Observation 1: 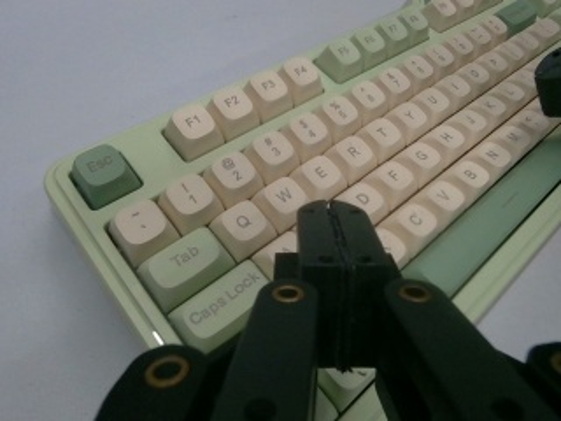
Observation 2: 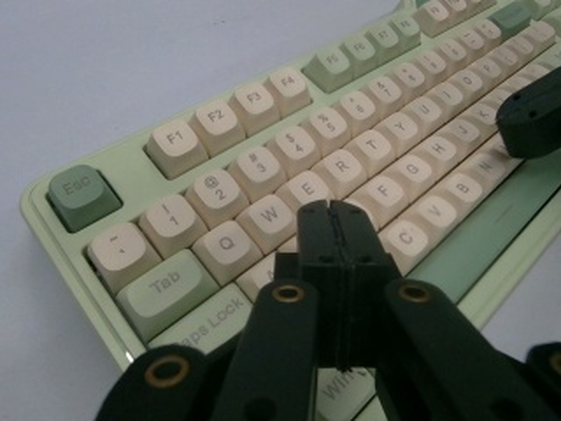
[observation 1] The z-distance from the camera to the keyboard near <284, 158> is 14.8 centimeters.
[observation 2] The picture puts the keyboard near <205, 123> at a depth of 14.9 centimeters.
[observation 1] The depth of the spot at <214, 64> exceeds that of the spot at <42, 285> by 8.4 centimeters.
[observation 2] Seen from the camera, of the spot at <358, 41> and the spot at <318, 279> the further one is the spot at <358, 41>.
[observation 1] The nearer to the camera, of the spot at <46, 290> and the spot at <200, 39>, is the spot at <46, 290>.
